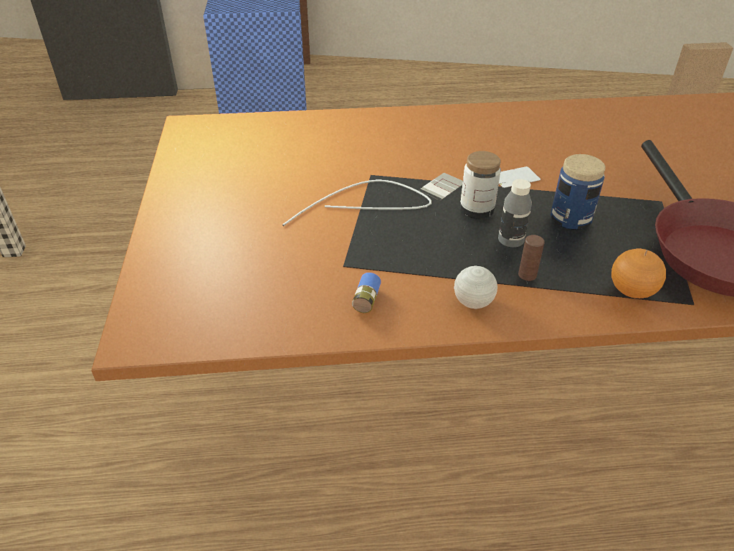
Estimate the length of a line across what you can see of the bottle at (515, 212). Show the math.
True size ≈ 12.2 cm
Opposite edges: (509, 246), (522, 179)
Size in the image = sqrt((522 - 509)^2 + (246 - 179)^2) = 68 px
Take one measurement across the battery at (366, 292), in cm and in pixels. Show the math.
True size ≈ 6.5 cm
Opposite edges: (360, 311), (372, 274)
Size in the image = sqrt((372 - 360)^2 + (311 - 274)^2) = 39 px
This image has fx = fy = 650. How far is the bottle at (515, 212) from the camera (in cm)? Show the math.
Distance from the camera = focal length * true size / size in the image = 650 * 12.2 / 68 = 116.6 cm
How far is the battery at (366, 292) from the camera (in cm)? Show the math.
Distance from the camera = focal length * true size / size in the image = 650 * 6.5 / 39 = 108.3 cm
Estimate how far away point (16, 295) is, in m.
2.319
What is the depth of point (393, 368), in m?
2.062
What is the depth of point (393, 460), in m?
1.808
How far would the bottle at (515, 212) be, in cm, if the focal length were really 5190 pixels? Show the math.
Distance from the camera = focal length * true size / size in the image = 5190 * 12.2 / 68 = 931.1 cm
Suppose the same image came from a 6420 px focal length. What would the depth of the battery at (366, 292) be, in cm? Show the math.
Distance from the camera = focal length * true size / size in the image = 6420 * 6.5 / 39 = 1070.0 cm
